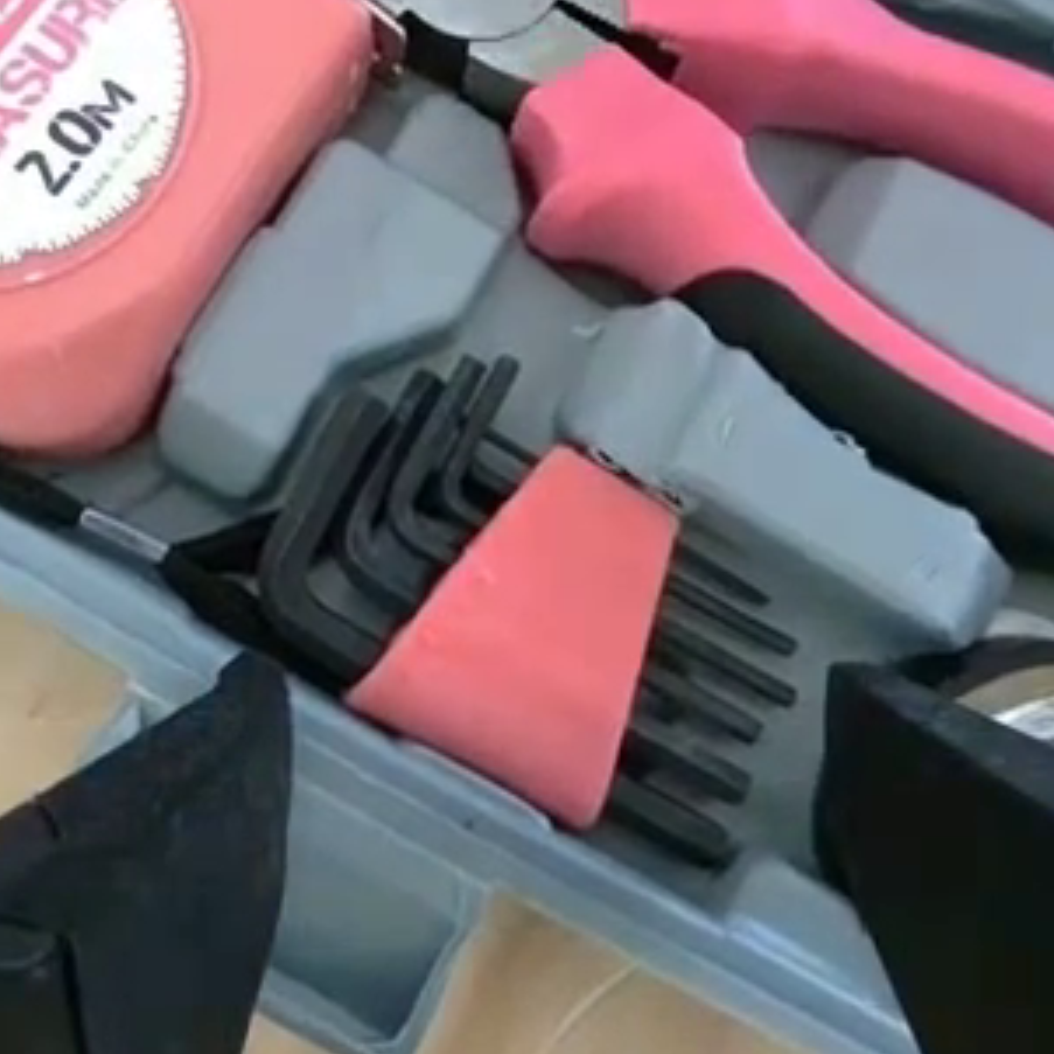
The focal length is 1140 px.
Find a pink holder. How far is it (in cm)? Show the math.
Position in the image: (502, 600)
Edges: (470, 760), (622, 480)
Size in pixels = √((622 - 470)² + (760 - 480)²) = 319 px
Real size ≈ 3.2 cm
Depth = focal length × real size / size in pixels = 1140 × 3.2 / 319 = 11.4 cm
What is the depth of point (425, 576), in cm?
11.1
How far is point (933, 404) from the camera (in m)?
0.12
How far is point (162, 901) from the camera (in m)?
0.07
